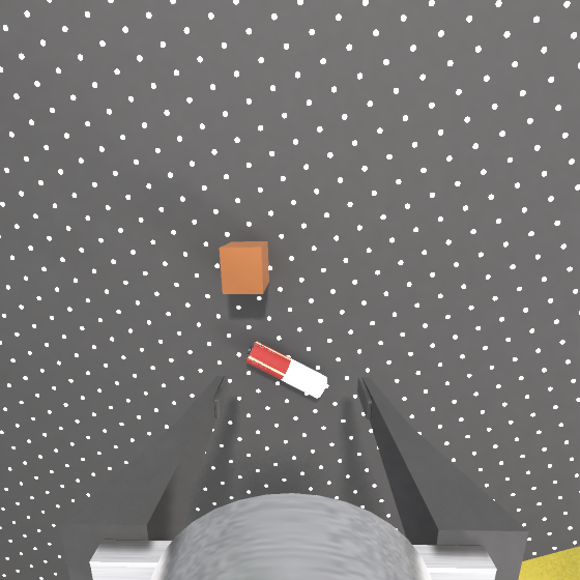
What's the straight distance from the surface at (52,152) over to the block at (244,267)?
0.129 meters
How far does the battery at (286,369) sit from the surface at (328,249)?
0.075 meters
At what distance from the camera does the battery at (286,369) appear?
0.193 meters
